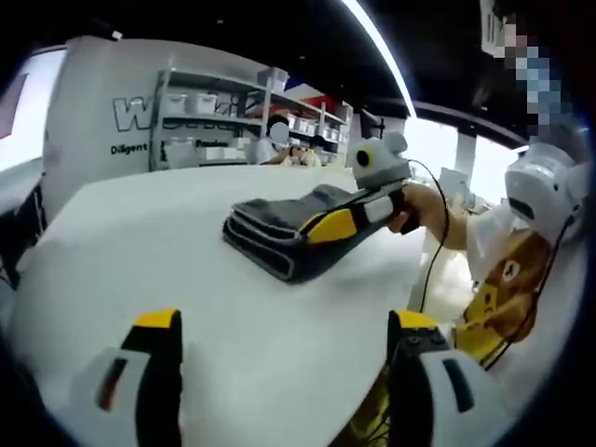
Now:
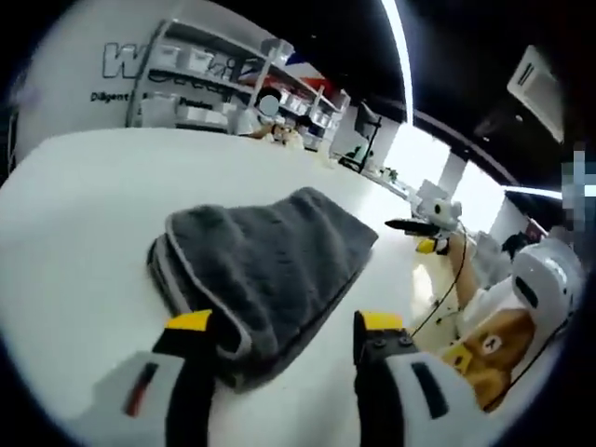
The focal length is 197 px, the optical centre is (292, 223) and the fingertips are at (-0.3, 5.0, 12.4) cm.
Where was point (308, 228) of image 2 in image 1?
[326, 207]
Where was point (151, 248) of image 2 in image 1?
[224, 224]
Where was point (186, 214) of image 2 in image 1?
[244, 204]
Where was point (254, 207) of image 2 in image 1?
[288, 200]
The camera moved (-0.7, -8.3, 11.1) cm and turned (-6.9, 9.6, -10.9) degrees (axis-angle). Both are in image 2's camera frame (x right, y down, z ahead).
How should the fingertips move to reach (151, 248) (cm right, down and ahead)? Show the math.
Match in image 1: (224, 224)
Lens distortion: too large to triangulate
Depth ≈ 15.9 cm
Right of the camera ≈ -14.3 cm
Down from the camera ≈ 2.5 cm
Offset = (right, down, depth) − fingertips = (-14.3, 2.5, 15.9) − (-0.3, 5.0, 12.4) = (-14.0, -2.5, 3.5) cm
Between the fingers? no
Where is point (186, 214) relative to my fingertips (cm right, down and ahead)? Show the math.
Match in image 1: (244, 204)
Lens distortion: small
Without the rotation = (244, 204) rotated by (6.9, -9.6, 10.9) degrees = (213, 165)
Shift in y = 165 − 214 = -49 px
Pixels from centre = 165 − 223 = -58 px
Depth = (focal length × move down − pixels from centre × move ahead) ÷ shift = (197 × (-8.3) − (-58) × 11.1) ÷ (-49) = (-1635.1 − (-643.8)) ÷ (-49) = -991.3 ÷ (-49) = 20.2 cm
Right of the camera ≈ -12.1 cm
Down from the camera ≈ -1.0 cm
Offset = (right, down, depth) − fingertips = (-12.1, -1.0, 20.2) − (-0.3, 5.0, 12.4) = (-11.8, -6.0, 7.8) cm
Between the fingers? no
